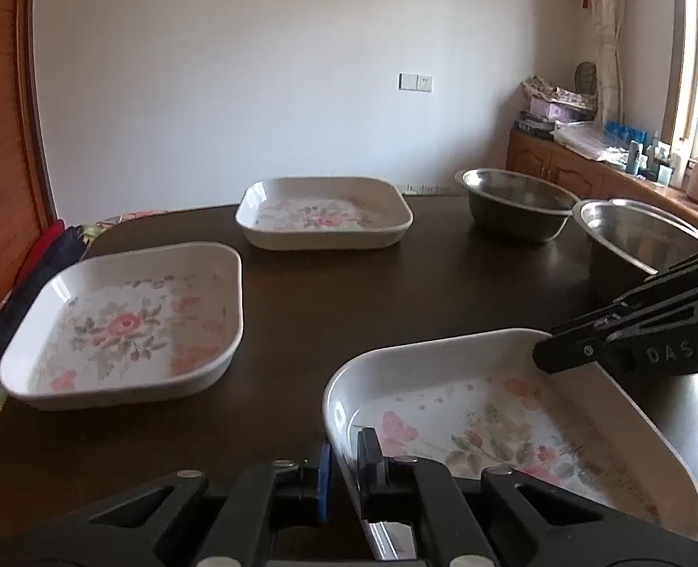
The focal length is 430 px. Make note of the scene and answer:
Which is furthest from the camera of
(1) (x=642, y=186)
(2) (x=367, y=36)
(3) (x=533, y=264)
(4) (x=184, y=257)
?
(2) (x=367, y=36)

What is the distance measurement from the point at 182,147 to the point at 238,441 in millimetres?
1990

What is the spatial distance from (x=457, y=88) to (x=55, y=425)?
2193 mm

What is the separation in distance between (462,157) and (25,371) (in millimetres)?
2218

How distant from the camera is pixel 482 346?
180 mm

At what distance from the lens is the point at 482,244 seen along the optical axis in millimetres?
346

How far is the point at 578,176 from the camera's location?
163.7 cm

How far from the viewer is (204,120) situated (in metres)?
1.827

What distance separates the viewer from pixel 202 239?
33.9cm

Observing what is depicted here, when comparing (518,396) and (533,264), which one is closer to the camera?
(518,396)

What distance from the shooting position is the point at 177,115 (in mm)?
1783

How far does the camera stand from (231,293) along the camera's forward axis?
9.73 inches

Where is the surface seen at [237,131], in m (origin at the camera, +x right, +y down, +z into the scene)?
(-0.515, -0.727, 1.884)

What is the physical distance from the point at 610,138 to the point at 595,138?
90mm

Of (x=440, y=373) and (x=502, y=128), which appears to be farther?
(x=502, y=128)

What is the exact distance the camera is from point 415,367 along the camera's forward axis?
173 millimetres

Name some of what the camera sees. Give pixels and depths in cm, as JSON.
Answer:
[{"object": "white butterfly-and-flower plate", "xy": [512, 433], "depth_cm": 16.0}]

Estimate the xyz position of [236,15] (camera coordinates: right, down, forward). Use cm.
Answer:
(-50.0, -123.5, 162.0)
